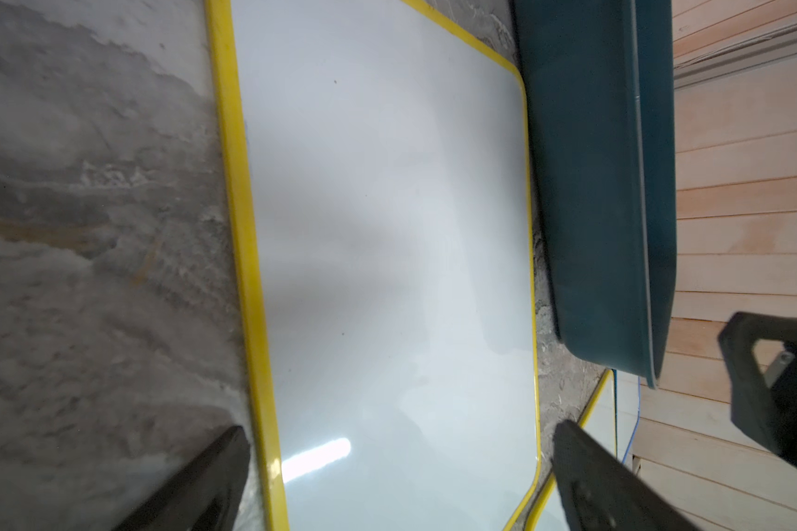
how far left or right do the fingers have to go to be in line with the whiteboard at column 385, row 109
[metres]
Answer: Left: 0.007 metres
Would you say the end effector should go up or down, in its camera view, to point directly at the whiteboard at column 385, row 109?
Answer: Up
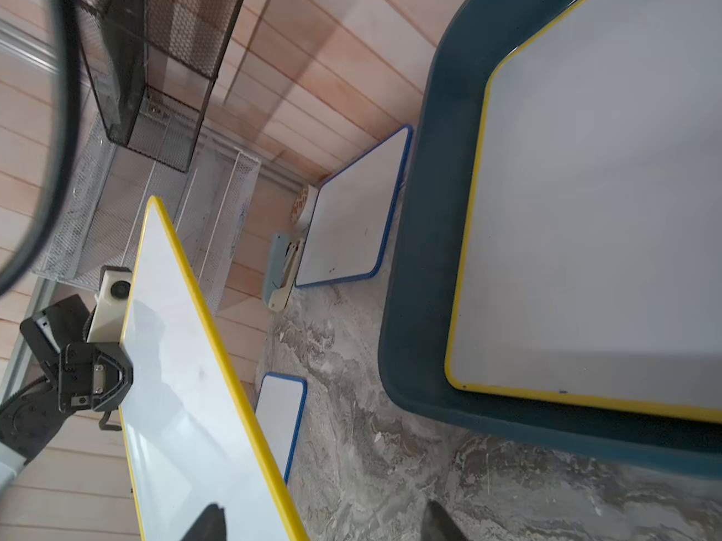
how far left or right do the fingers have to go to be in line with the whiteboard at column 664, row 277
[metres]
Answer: Right: 0.190 metres
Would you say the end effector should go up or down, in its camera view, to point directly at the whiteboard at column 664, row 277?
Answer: Up
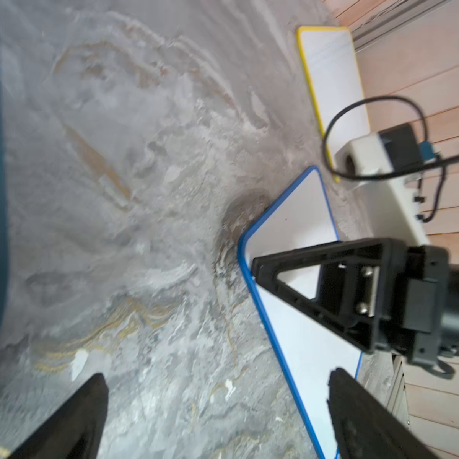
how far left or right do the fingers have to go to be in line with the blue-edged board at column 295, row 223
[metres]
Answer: Right: 0.089 metres
